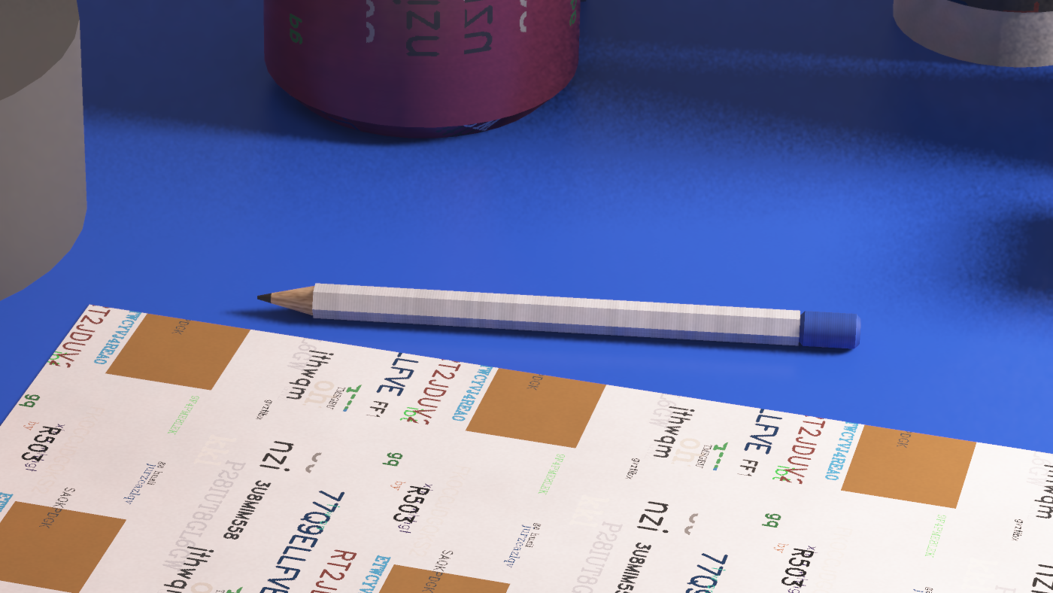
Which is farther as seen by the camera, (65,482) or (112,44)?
(112,44)

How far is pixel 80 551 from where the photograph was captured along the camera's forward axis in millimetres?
769

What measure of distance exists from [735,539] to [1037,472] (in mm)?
69

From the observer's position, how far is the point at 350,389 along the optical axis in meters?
0.824

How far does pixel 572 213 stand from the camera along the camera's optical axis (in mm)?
894

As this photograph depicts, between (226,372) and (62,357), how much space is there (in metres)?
0.036

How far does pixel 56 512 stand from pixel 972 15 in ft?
0.963

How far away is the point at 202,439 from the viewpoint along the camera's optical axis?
0.805 meters

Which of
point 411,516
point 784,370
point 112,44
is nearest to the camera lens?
point 411,516

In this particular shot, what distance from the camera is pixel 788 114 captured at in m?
0.939

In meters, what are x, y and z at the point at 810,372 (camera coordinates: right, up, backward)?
(0.061, -0.016, -0.834)

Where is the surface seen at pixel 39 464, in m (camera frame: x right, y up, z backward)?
(-0.099, -0.034, -0.796)

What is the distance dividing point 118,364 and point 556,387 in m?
0.094

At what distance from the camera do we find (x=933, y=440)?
81.1 cm

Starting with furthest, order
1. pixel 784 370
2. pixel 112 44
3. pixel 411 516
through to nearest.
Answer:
pixel 112 44
pixel 784 370
pixel 411 516

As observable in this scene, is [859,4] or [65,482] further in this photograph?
[859,4]

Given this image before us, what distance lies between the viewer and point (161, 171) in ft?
2.975

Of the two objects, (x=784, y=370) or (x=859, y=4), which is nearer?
(x=784, y=370)

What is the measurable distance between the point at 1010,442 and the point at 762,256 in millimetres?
91

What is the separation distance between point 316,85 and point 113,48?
6.8cm

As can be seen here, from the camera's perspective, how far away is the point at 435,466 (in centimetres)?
79.9

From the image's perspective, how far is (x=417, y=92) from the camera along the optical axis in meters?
0.911

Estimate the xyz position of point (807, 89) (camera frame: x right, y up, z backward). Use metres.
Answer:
(0.068, 0.051, -0.951)
